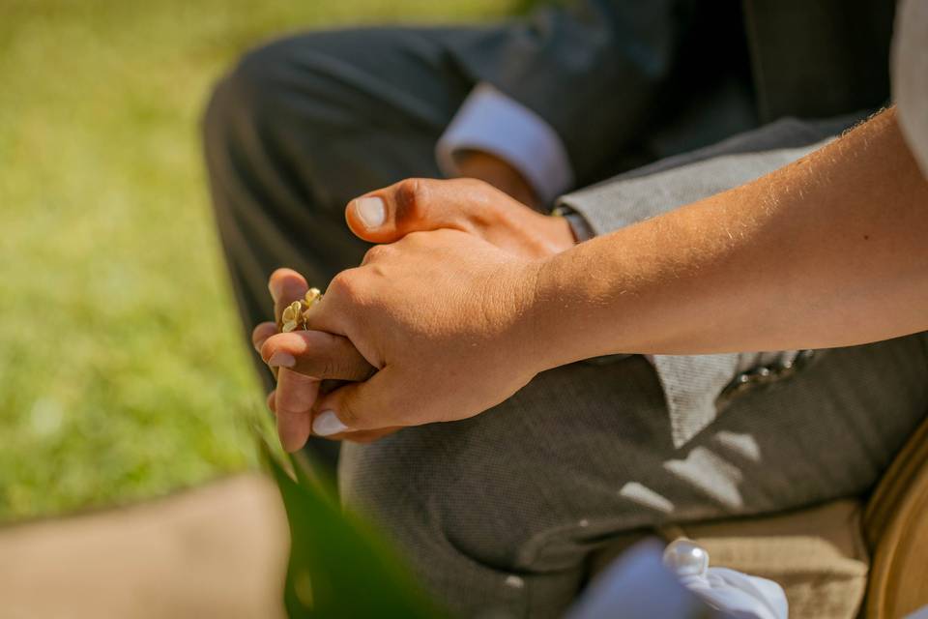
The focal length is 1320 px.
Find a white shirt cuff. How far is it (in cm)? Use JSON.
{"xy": [507, 140], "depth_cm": 85.2}
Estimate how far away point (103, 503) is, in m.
1.062
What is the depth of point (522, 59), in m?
0.864
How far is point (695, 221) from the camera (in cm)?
57.5
